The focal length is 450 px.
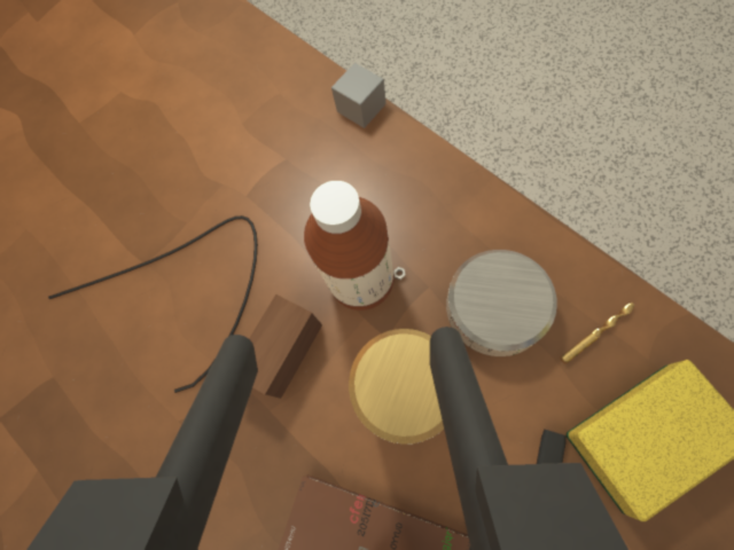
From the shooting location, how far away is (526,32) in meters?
1.28

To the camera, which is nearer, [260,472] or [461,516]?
[461,516]

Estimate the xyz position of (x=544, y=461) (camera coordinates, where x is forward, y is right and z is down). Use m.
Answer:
(0.344, 0.134, 0.141)

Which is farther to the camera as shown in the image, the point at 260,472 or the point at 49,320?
the point at 49,320

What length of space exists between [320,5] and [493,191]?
1.25 metres

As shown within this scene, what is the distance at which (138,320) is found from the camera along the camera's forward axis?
424 mm

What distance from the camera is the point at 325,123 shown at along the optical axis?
1.563ft

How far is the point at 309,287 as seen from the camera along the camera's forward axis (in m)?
0.42

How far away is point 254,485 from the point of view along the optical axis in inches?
14.43

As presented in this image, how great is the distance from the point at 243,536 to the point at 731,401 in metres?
0.39

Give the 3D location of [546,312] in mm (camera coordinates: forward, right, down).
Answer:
(354, 140, 29)

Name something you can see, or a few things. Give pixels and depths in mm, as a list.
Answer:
- block (281, 344): 357 mm
- bottle (350, 245): 295 mm
- sponge (657, 439): 320 mm
- can (396, 387): 262 mm
- plug (551, 448): 346 mm
- nut (399, 269): 410 mm

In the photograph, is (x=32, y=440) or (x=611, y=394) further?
(x=32, y=440)

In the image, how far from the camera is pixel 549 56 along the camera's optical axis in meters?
1.24

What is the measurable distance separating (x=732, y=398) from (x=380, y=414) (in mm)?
293

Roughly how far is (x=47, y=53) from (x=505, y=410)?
656 mm

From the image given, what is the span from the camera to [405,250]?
42.0 cm

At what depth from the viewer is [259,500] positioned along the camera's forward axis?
0.36 meters
